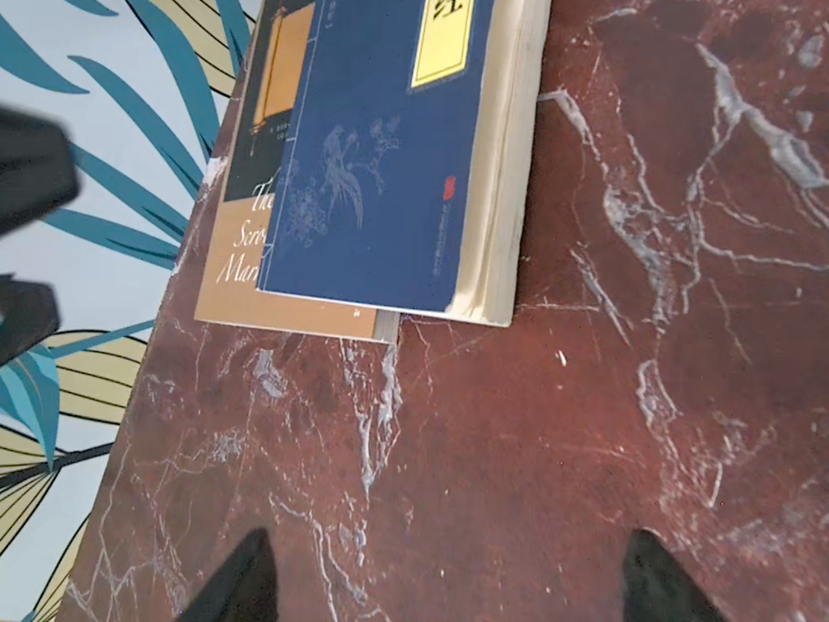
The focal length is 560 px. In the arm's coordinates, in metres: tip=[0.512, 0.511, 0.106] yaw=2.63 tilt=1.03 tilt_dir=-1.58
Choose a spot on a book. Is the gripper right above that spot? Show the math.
Book: pixel (409, 139)
Going straight down, the gripper lands at: (629, 529)
Offset right in the picture ≈ -0.056 m
Offset up in the picture ≈ 0.122 m
Picture right, in the arm's axes = (cos(yaw), sin(yaw)) = (cos(2.63), sin(2.63)) = (-0.872, 0.490)
Picture up, in the arm's axes = (-sin(yaw), cos(yaw)) = (-0.490, -0.872)
Move = offset right × picture right + offset up × picture up = -0.056 × (-0.872, 0.490) + 0.122 × (-0.490, -0.872) = (-0.011, -0.134) m
New position = tip + move = (0.512, 0.511) + (-0.011, -0.134) = (0.501, 0.377) m
Distance to move = √((-0.011)² + (-0.134)²) = 0.134 m
Lined up (within 0.02 m)? 0.134 ≥ 0.02, so no
